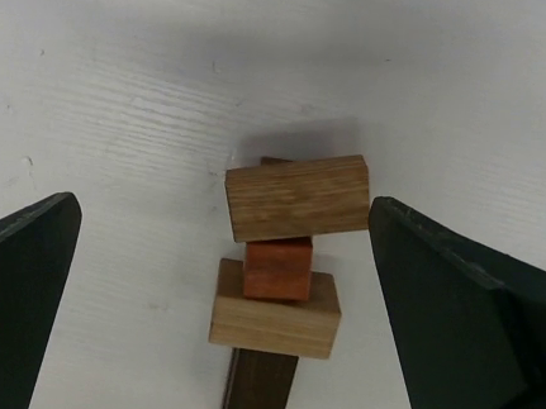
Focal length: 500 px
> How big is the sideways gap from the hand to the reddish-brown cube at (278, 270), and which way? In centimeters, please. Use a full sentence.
Centering the tool tip on the reddish-brown cube at (278, 270) calls for a sideways translation of 2.1 cm to the right.
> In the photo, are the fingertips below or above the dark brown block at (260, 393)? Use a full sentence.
The fingertips appear above the dark brown block at (260, 393) in the photo.
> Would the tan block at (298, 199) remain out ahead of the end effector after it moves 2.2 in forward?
No
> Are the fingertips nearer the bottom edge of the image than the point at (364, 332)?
No.
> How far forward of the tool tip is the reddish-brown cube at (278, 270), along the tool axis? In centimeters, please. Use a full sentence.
The approach depth from the fingertips to the reddish-brown cube at (278, 270) is about 1.6 cm.
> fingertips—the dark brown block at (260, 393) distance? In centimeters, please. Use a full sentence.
The separation between the fingertips and the dark brown block at (260, 393) measures 14.6 cm.
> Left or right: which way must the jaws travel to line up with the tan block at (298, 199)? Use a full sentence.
The side of the gripper that the tan block at (298, 199) is on is the right.
